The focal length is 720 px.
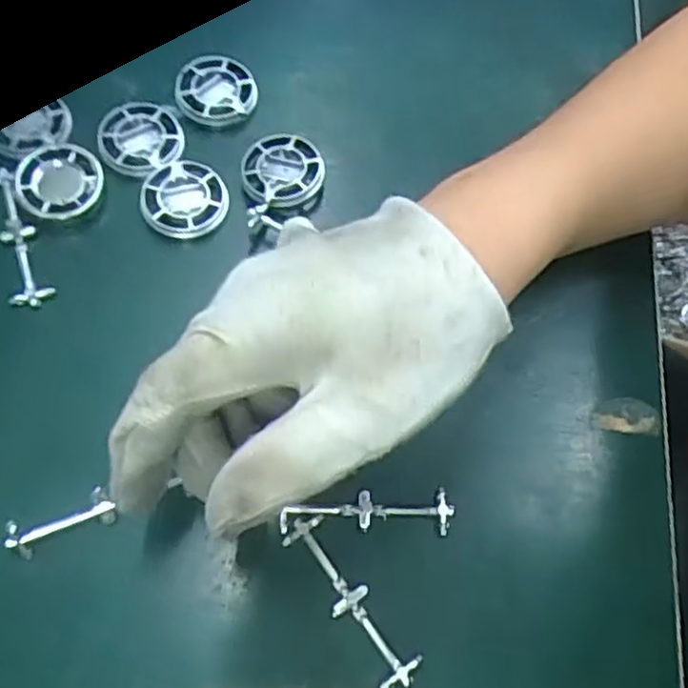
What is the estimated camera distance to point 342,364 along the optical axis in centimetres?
21.3

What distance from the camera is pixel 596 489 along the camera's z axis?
30.7cm

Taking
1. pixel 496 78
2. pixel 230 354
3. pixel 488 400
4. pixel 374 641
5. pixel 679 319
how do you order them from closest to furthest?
1. pixel 230 354
2. pixel 374 641
3. pixel 488 400
4. pixel 496 78
5. pixel 679 319

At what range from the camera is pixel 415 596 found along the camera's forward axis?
282 millimetres

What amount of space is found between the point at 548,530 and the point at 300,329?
6.08 inches

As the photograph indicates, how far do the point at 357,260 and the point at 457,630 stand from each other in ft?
0.50

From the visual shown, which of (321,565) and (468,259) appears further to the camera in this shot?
(321,565)

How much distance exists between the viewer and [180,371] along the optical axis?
0.22 m

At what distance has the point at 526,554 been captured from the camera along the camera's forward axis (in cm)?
29.4

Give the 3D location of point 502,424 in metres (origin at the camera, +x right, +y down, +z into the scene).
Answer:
(0.068, 0.034, 0.307)

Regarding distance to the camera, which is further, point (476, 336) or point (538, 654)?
point (538, 654)

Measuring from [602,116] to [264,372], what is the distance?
17.3 cm

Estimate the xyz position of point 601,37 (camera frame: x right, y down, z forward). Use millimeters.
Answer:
(146, -174, 409)

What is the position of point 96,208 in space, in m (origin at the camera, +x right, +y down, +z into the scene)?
(-0.119, -0.065, 0.348)

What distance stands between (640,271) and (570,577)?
136mm

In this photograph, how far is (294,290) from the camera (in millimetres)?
212

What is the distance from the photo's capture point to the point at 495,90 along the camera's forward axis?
1.371ft

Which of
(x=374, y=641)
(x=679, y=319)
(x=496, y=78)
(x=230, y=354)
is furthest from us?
(x=679, y=319)

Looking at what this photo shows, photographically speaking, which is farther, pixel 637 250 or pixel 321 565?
pixel 637 250

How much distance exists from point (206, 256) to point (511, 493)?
180 millimetres

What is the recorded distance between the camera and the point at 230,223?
0.35m

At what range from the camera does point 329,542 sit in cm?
28.6
